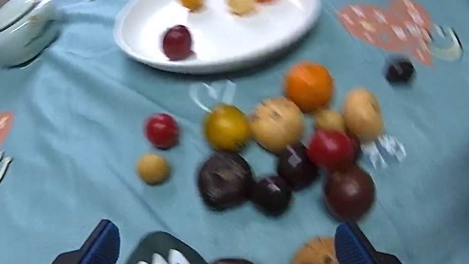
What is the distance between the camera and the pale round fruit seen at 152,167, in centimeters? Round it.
24 centimeters
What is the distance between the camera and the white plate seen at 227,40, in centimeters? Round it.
34 centimeters
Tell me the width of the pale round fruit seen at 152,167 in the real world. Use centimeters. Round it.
3 centimeters
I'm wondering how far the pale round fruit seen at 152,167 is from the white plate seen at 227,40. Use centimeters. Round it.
18 centimeters
